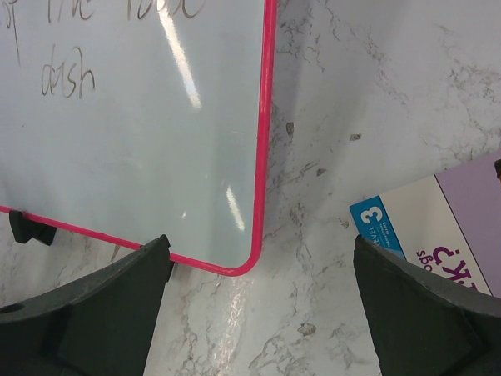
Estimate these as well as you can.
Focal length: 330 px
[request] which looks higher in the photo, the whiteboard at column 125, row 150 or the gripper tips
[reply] In the photo, the whiteboard at column 125, row 150 appears higher than the gripper tips.
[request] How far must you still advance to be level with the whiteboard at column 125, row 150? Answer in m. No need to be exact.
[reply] Looks like 0.10m.
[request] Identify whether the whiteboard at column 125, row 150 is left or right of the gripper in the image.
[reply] Left for the whiteboard at column 125, row 150.
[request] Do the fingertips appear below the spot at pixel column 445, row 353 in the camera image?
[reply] No.
